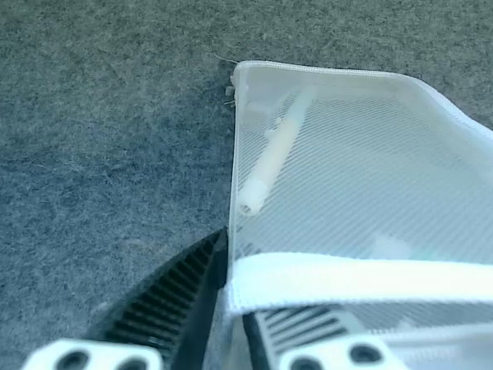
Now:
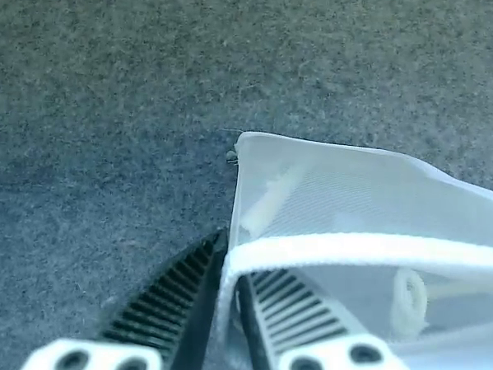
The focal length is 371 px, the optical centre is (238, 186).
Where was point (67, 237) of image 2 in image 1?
[62, 227]
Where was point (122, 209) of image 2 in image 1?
[129, 202]
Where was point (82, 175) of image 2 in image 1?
[90, 159]
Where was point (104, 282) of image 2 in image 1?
[99, 284]
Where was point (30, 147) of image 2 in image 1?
[36, 123]
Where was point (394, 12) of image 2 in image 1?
[449, 25]
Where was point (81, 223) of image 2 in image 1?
[81, 213]
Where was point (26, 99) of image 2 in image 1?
[40, 71]
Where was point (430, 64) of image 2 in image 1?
[487, 82]
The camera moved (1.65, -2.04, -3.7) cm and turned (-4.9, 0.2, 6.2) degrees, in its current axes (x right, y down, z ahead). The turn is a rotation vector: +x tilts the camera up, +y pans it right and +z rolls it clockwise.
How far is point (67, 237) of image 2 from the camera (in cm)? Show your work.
Same point in image 1: (62, 227)
Lens distortion: small
Without the rotation = (62, 227) rotated by (4.9, -0.2, -6.2) degrees = (66, 214)
Parallax in y = 214 - 237 = -23 px
Pixels from centre = 214 - 186 = 28 px
Depth = (focal length · move down - pixels from centre · move ahead) / parallax = (371 · (-2.04) - 28 · (-3.7)) / (-23) = (-756.84 - (-103.6)) / (-23) = -653.24 / (-23) = 28.4 cm
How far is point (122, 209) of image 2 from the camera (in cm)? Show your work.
Same point in image 1: (129, 202)
Lens distortion: small
Without the rotation = (129, 202) rotated by (4.9, -0.2, -6.2) degrees = (128, 182)
Parallax in y = 182 - 209 = -27 px
Pixels from centre = 182 - 186 = -4 px
Depth = (focal length · move down - pixels from centre · move ahead) / parallax = (371 · (-2.04) - (-4) · (-3.7)) / (-27) = (-756.84 - 14.8) / (-27) = -771.64 / (-27) = 28.6 cm
